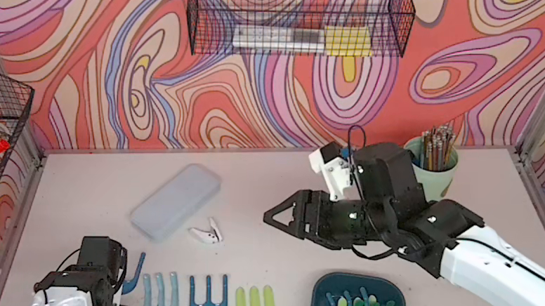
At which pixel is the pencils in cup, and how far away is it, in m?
(437, 142), 0.995 m
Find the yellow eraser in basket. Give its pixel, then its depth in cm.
(350, 36), 92.6 cm
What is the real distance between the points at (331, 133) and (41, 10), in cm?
68.1
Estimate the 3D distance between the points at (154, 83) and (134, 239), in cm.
34.6
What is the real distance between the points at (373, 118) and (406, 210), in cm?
62.4
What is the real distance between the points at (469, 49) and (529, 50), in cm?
13.2
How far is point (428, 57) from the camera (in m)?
1.09
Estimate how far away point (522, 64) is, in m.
1.09
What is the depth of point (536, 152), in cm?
124.8
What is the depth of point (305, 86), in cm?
114.2
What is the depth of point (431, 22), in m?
1.03
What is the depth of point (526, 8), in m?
1.00
